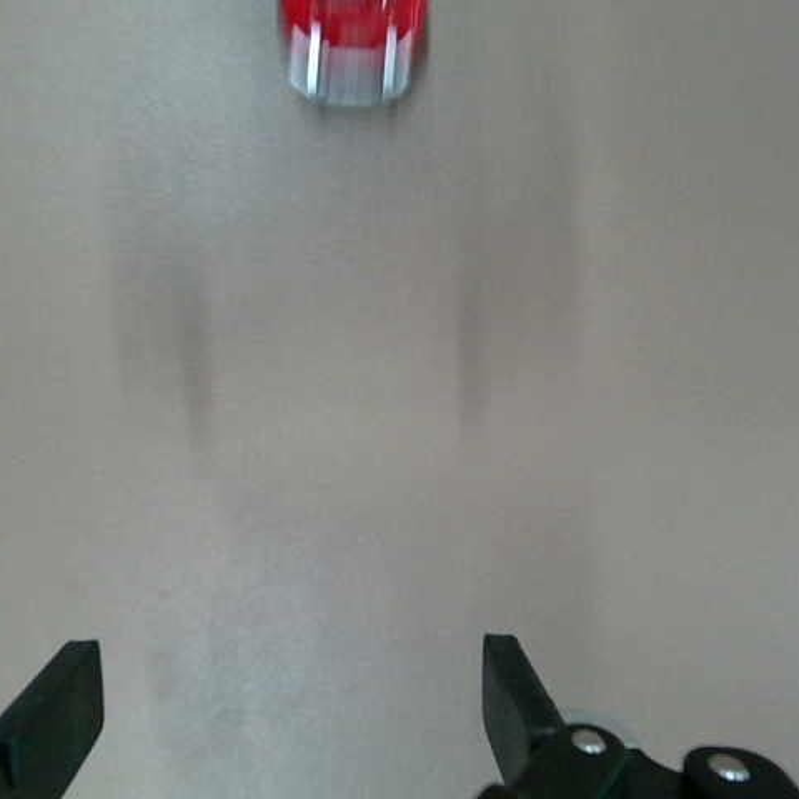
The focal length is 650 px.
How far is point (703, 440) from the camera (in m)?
0.232
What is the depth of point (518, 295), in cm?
22.3
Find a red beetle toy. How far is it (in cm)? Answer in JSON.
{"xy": [352, 49], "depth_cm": 21.1}
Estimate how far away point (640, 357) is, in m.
0.227
